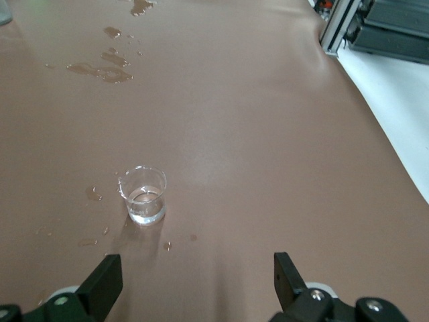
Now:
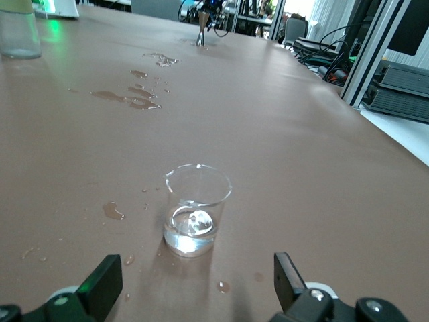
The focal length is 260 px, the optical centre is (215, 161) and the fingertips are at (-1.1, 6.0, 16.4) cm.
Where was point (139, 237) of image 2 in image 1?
[112, 213]
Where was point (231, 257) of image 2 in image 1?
[176, 224]
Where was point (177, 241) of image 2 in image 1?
[136, 217]
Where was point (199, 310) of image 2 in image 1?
[150, 264]
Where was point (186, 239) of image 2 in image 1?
[140, 218]
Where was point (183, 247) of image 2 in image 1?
[141, 220]
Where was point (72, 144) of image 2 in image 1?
[56, 133]
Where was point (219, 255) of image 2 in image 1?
[168, 223]
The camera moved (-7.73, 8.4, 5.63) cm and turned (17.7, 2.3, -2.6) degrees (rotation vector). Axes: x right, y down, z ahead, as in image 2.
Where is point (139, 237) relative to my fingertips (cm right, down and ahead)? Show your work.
Same point in image 1: (112, 213)
Lens distortion: small
With the camera's turn undone = (112, 213) rotated by (-17.7, -2.3, 2.6) degrees = (82, 301)
Disparity in y = 301 - 237 = 64 px
Pixels from centre = 301 - 161 = 140 px
Depth = (focal length * move down - pixels from centre * move ahead) / disparity = (260 * 8.4 - 140 * 5.63) / 64 = (2184 - 788.2) / 64 = 1395.8 / 64 = 21.8 cm
Right of the camera = (x - centre x) * depth / focal length = (139 - 215) * 21.8 / 260 = -6.4 cm
Down from the camera = (y - centre y) * depth / focal length = (237 - 161) * 21.8 / 260 = 6.4 cm
Offset = (right, down, depth) - fingertips = (-6.4, 6.4, 21.8) - (-1.1, 6.0, 16.4) = (-5.3, 0.4, 5.4) cm
Between the fingers? no
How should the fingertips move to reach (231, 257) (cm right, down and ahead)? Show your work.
Same point in image 1: (176, 224)
Lens distortion: small
With the camera's turn undone = (176, 224) rotated by (-17.7, -2.3, 2.6) degrees = (154, 318)
Disparity in x = 154 - 231 = -77 px
Pixels from centre = 154 - 215 = -61 px
Depth = (focal length * move right - pixels from centre * move ahead) / disparity = (260 * (-7.73) - (-61) * 5.63) / (-77) = (-2009.8 - (-343.43)) / (-77) = -1666.37 / (-77) = 21.6 cm
Right of the camera = (x - centre x) * depth / focal length = (231 - 215) * 21.6 / 260 = 1.3 cm
Down from the camera = (y - centre y) * depth / focal length = (257 - 161) * 21.6 / 260 = 8.0 cm
Offset = (right, down, depth) - fingertips = (1.3, 8.0, 21.6) - (-1.1, 6.0, 16.4) = (2.4, 2.0, 5.2) cm
Between the fingers? no
